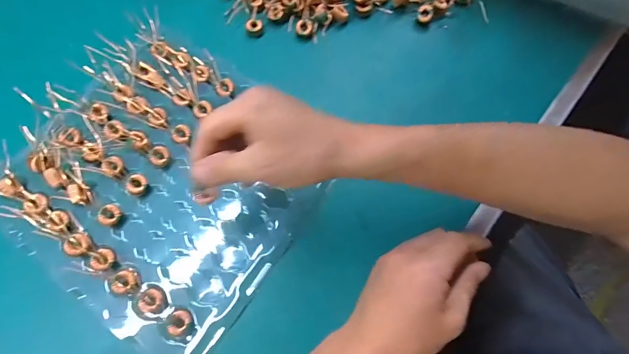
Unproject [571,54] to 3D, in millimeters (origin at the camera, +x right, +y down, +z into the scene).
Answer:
(293, -140, 425)

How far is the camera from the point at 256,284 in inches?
12.26

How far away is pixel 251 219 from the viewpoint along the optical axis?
1.090 feet

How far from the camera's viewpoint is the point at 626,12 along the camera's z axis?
17.19 inches

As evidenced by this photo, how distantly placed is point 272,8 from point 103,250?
1.133ft

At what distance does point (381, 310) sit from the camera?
264mm

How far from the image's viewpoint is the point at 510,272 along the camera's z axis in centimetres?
41.4

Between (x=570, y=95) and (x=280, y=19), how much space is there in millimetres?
348

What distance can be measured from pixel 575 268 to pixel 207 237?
3.681 feet

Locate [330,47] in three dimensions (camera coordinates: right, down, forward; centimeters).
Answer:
(1.8, -16.5, 44.0)

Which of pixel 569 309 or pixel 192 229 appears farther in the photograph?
pixel 569 309

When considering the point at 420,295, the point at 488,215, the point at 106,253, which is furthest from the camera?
the point at 488,215

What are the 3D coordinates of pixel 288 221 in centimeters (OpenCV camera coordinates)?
(-2.8, 4.5, 33.6)

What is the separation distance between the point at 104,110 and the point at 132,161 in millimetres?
72

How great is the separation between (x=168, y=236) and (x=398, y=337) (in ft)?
0.744

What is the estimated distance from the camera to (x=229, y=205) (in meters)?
0.337

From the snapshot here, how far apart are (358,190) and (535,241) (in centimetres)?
24.4

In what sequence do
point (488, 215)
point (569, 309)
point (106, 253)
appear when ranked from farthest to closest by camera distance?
1. point (569, 309)
2. point (488, 215)
3. point (106, 253)

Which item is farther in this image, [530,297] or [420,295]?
[530,297]

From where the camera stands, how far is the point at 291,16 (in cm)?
43.1

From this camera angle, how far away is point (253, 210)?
0.334m

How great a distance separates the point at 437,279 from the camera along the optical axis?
0.861 ft

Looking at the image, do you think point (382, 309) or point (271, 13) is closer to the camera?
point (382, 309)
